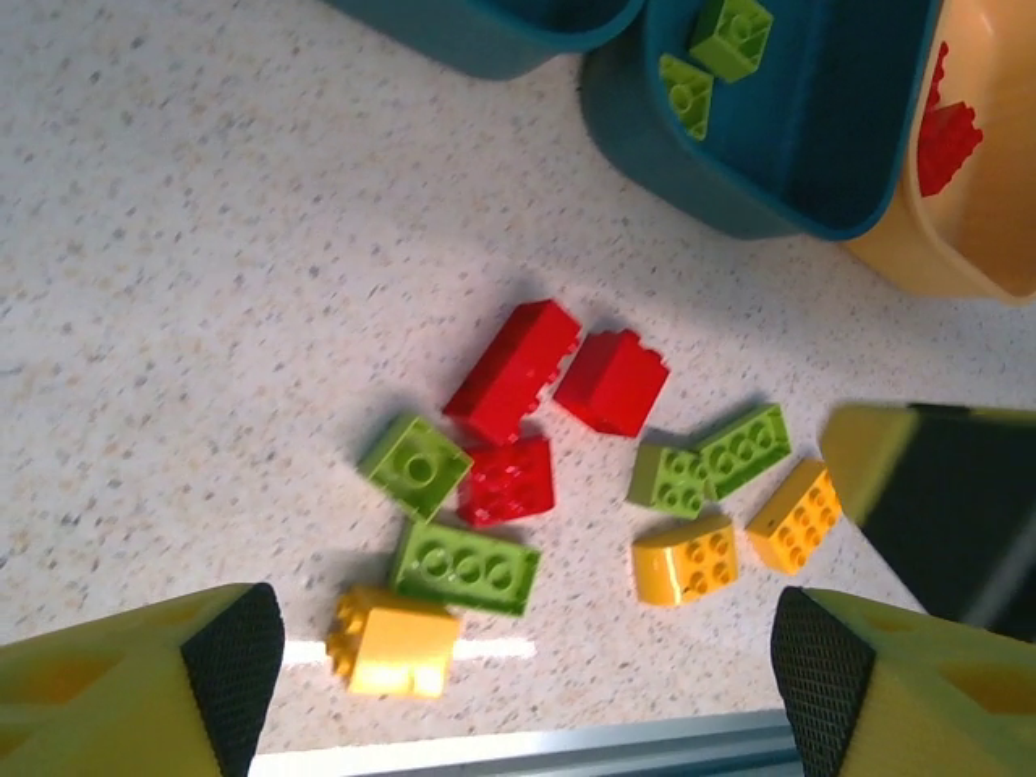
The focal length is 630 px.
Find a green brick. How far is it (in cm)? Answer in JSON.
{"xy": [415, 462], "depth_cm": 25.2}
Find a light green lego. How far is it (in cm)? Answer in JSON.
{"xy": [732, 33], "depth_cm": 31.3}
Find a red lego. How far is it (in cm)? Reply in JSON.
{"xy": [612, 384], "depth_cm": 27.9}
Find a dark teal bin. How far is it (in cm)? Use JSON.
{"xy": [488, 39], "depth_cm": 22.8}
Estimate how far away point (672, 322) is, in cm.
33.3
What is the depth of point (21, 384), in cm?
20.7
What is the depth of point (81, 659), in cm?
6.9
